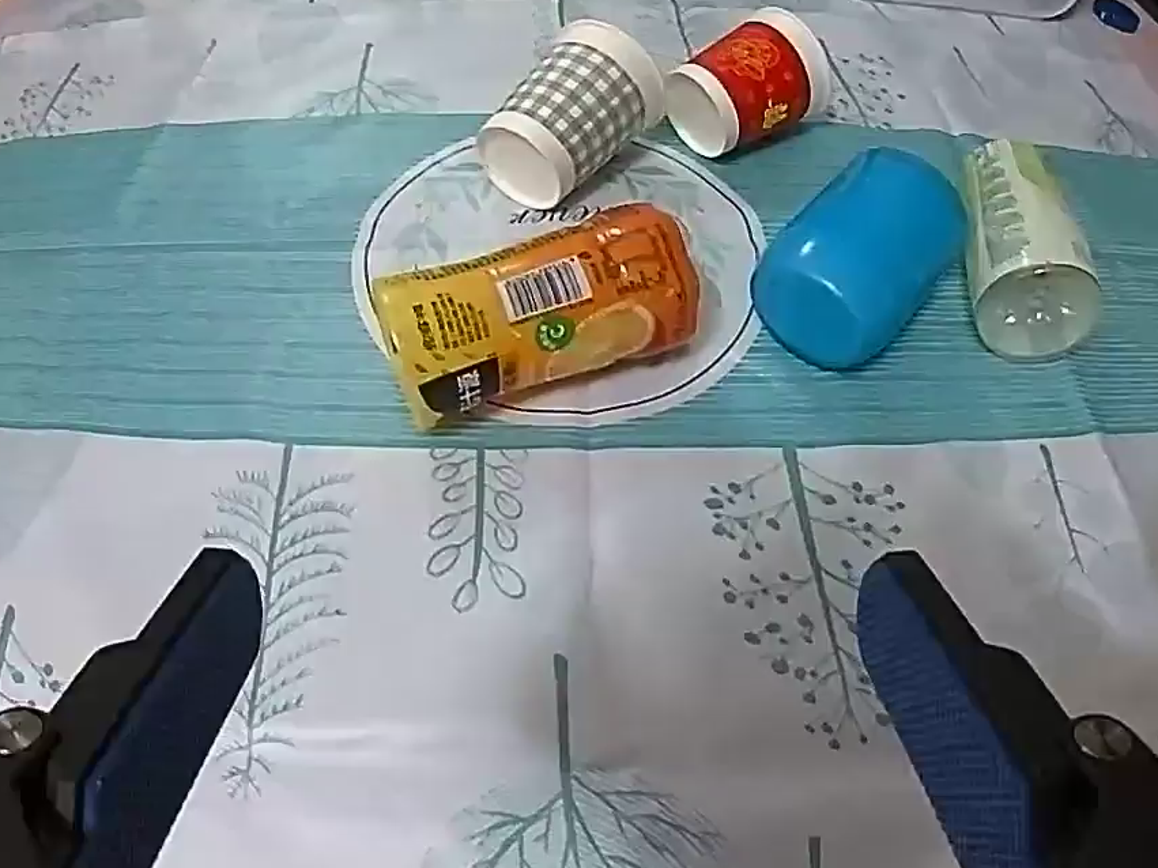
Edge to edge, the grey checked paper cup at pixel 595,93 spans 60 millimeters.
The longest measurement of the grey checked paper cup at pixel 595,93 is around 105 millimeters.
